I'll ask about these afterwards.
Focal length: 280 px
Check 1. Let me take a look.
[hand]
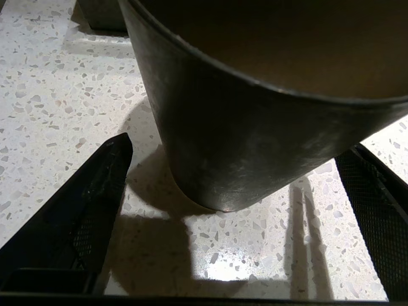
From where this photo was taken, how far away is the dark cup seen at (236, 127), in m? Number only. 0.052
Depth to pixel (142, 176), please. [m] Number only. 0.147
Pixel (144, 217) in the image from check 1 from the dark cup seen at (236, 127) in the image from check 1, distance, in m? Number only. 0.101
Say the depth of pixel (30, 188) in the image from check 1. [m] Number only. 0.140
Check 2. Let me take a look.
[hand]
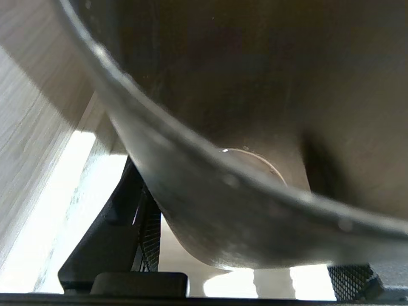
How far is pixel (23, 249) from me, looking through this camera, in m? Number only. 0.169
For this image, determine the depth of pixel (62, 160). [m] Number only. 0.207
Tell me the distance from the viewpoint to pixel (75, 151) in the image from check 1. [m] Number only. 0.150
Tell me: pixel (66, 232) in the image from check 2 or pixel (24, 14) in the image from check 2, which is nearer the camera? pixel (24, 14) in the image from check 2
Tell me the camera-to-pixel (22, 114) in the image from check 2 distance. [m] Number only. 0.160
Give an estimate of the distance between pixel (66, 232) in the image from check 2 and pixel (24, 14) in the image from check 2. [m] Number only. 0.133
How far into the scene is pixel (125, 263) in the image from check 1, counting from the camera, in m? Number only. 0.129
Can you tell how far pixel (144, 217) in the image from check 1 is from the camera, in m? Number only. 0.138
